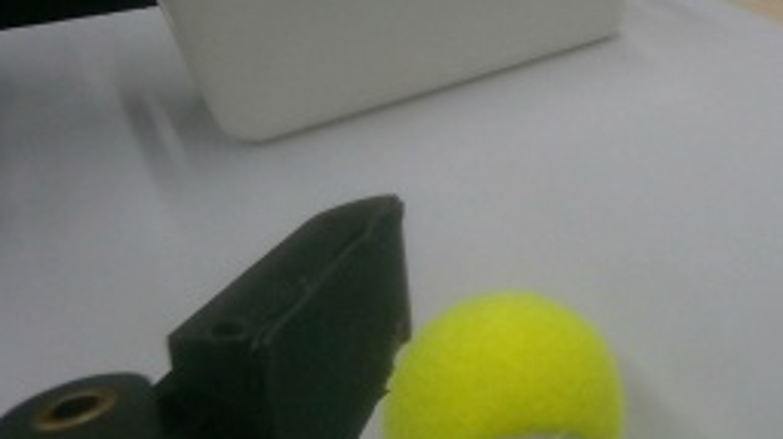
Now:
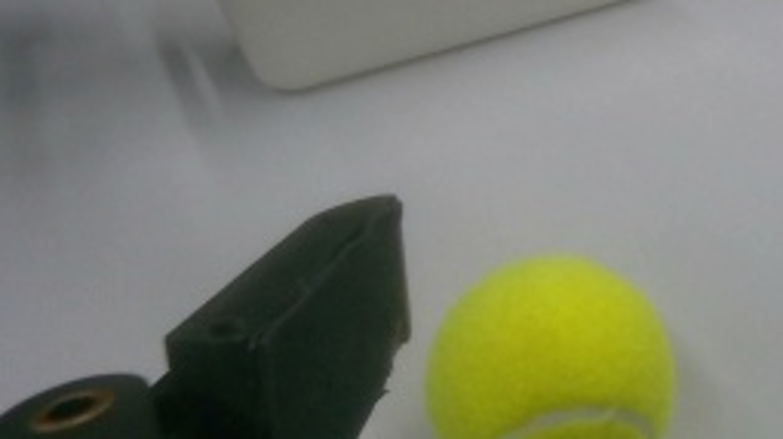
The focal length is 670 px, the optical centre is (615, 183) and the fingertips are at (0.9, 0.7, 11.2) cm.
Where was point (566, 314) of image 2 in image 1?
[516, 346]
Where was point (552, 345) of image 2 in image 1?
[503, 376]
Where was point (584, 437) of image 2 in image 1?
out of view
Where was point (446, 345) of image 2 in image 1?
[403, 379]
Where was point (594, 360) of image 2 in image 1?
[543, 389]
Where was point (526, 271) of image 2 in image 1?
[479, 307]
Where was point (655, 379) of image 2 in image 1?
[603, 404]
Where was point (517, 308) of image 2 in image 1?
[469, 342]
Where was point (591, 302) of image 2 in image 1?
[540, 334]
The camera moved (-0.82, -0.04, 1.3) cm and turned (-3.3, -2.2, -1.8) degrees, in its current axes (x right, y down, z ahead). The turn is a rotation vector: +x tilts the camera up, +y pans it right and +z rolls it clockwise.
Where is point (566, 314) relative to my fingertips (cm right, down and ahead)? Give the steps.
Same point in image 1: (516, 346)
Lens distortion: small
Without the rotation = (516, 346) rotated by (3.3, 2.2, 1.8) degrees = (539, 302)
Shift in x = 539 - 566 = -27 px
Pixels from centre = 539 - 615 = -76 px
Depth = (focal length · move right - pixels from centre · move ahead) / shift = (670 · (-0.82) - (-76) · 1.3) / (-27) = (-549.4 - (-98.8)) / (-27) = -450.6 / (-27) = 16.7 cm
Right of the camera = (x - centre x) · depth / focal length = (566 - 615) · 16.7 / 670 = -1.2 cm
Down from the camera = (y - centre y) · depth / focal length = (314 - 183) · 16.7 / 670 = 3.3 cm
From the fingertips = (right, down, depth) - fingertips = (-1.2, 3.3, 16.7) - (0.9, 0.7, 11.2) = (-2.1, 2.6, 5.5) cm
Between the fingers? no
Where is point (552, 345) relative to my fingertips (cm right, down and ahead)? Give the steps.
Same point in image 1: (503, 376)
Lens distortion: small
Without the rotation = (503, 376) rotated by (3.3, 2.2, 1.8) degrees = (525, 331)
Shift in x = 525 - 552 = -27 px
Pixels from centre = 525 - 615 = -90 px
Depth = (focal length · move right - pixels from centre · move ahead) / shift = (670 · (-0.82) - (-90) · 1.3) / (-27) = (-549.4 - (-117)) / (-27) = -432.4 / (-27) = 16.0 cm
Right of the camera = (x - centre x) · depth / focal length = (552 - 615) · 16.0 / 670 = -1.5 cm
Down from the camera = (y - centre y) · depth / focal length = (345 - 183) · 16.0 / 670 = 3.9 cm
From the fingertips = (right, down, depth) - fingertips = (-1.5, 3.9, 16.0) - (0.9, 0.7, 11.2) = (-2.4, 3.2, 4.8) cm
Between the fingers? no
